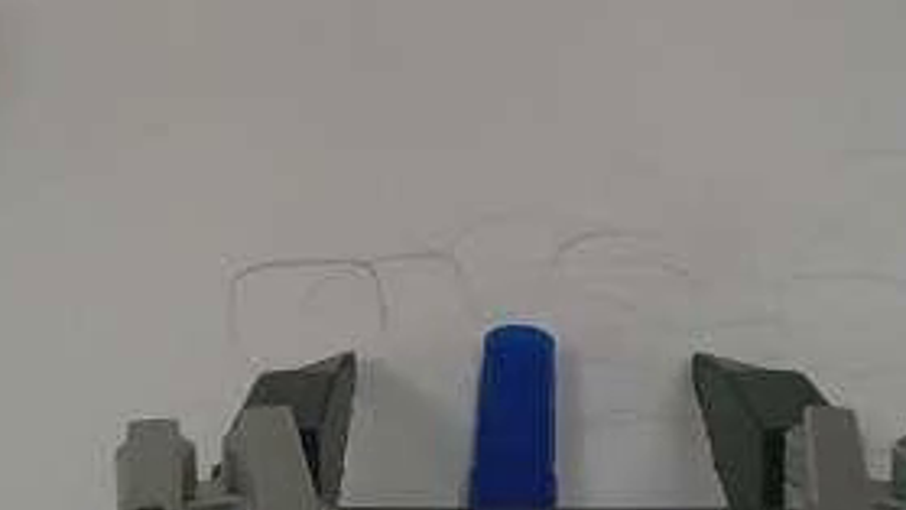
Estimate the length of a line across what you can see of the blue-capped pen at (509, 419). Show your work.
Physical size ~ 1.3 cm
Edge pixels: (475, 419), (556, 419)
Size in pixels = 556 - 475 = 81 px
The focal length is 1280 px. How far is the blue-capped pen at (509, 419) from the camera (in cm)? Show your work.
Distance = focal length * physical size / size in pixels = 1280 * 1.3 / 81 = 20.5 cm
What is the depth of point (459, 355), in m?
0.23
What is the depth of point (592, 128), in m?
0.26
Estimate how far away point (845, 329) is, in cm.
23.4
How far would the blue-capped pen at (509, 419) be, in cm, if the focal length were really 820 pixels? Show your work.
Distance = focal length * physical size / size in pixels = 820 * 1.3 / 81 = 13.2 cm
